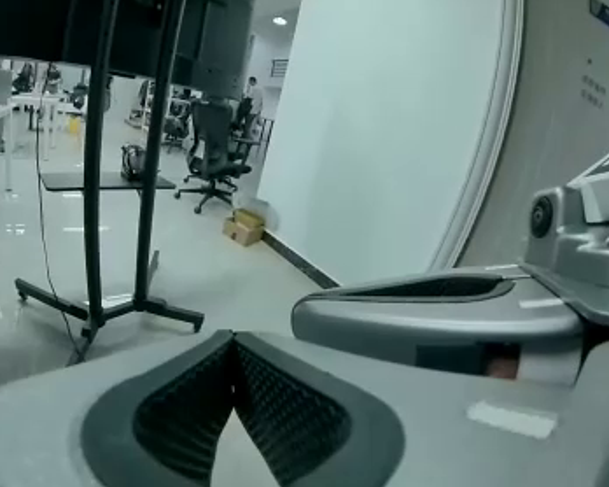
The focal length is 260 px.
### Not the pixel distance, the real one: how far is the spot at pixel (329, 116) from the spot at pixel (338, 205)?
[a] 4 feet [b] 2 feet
b

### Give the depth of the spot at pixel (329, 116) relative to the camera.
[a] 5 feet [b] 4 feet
a

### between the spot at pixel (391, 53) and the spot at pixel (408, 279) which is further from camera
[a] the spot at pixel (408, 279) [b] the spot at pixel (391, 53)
b

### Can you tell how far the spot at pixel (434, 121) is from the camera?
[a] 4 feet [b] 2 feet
a

